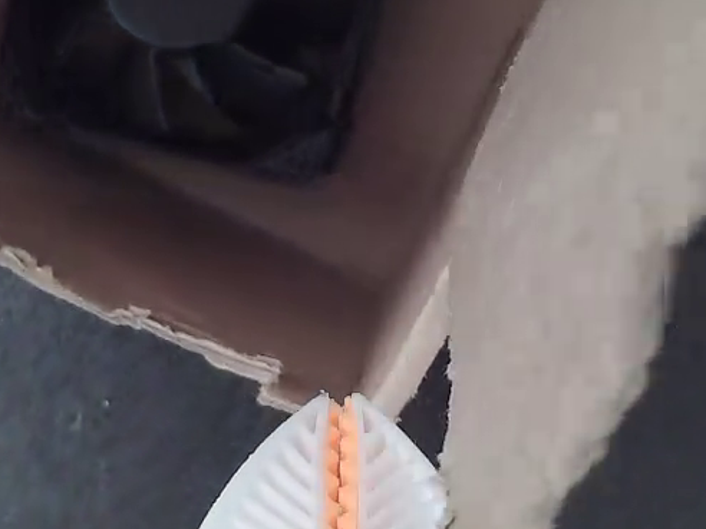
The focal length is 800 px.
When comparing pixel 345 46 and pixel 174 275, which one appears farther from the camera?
pixel 345 46

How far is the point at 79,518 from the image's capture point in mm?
251

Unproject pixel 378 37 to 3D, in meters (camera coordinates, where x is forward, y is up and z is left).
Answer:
(0.206, 0.061, -0.007)

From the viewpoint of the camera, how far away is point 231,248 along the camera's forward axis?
197 millimetres

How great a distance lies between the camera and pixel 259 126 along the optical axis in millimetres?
199

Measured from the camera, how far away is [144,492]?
24.5cm

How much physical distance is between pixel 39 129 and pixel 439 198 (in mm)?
111

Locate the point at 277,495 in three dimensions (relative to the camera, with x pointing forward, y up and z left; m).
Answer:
(0.118, -0.036, 0.012)

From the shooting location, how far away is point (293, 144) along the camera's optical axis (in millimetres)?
200

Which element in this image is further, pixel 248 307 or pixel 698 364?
pixel 698 364

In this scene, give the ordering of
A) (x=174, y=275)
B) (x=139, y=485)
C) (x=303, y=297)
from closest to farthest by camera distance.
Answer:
(x=174, y=275) < (x=303, y=297) < (x=139, y=485)

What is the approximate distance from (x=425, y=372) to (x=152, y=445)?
0.449 ft

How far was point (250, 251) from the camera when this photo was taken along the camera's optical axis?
20.3 cm

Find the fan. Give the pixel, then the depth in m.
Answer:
(190, 58), 0.192 m

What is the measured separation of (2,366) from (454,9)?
0.18 meters

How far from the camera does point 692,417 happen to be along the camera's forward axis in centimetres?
21.8

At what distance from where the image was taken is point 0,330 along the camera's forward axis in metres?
0.24

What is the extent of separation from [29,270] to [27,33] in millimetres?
86
